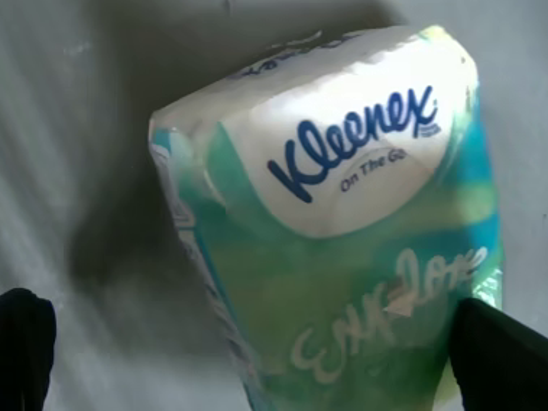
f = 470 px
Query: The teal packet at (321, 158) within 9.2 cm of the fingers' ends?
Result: Yes
